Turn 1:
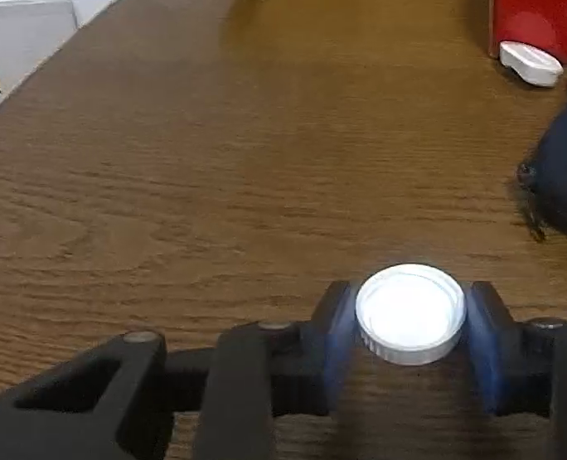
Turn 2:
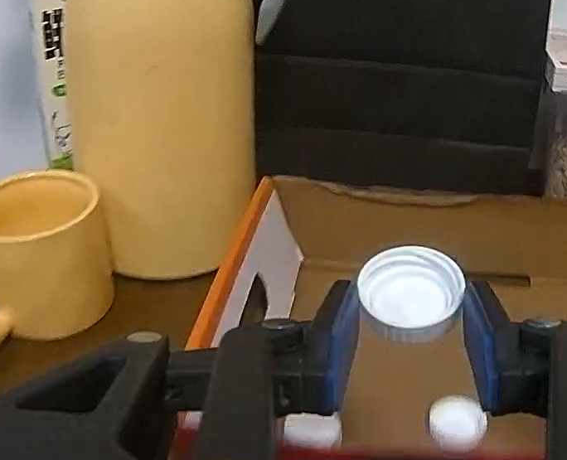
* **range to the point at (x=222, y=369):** 92 millimetres.
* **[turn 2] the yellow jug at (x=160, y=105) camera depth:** 386 millimetres.
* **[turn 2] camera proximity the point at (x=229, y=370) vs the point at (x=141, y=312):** The point at (x=229, y=370).
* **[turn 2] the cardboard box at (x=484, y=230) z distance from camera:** 415 millimetres.
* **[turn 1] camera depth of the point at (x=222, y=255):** 208 millimetres.
